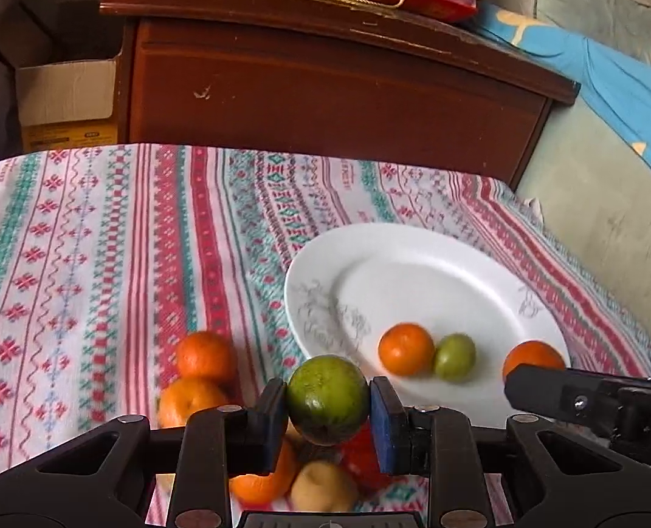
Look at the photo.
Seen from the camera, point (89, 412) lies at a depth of 7 inches.
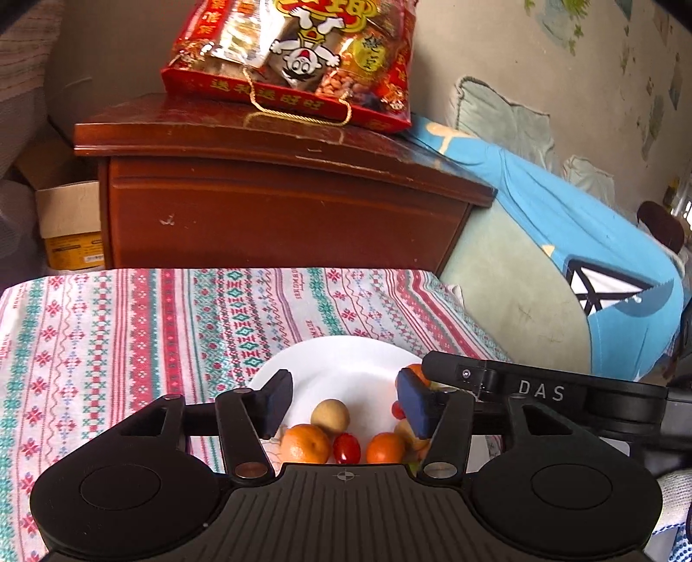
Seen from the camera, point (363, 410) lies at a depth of 10 inches.
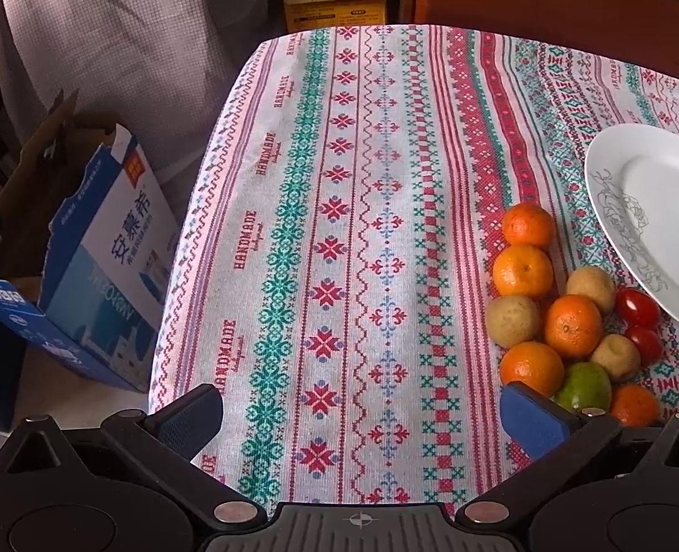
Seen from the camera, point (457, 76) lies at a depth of 13 inches.
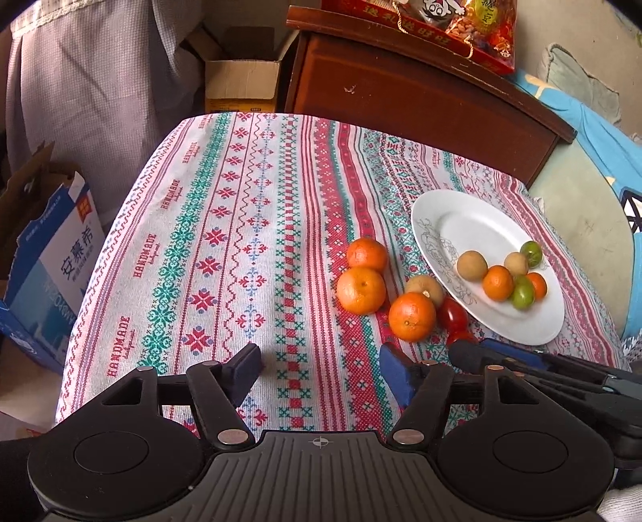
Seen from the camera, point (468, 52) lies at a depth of 16 inches.
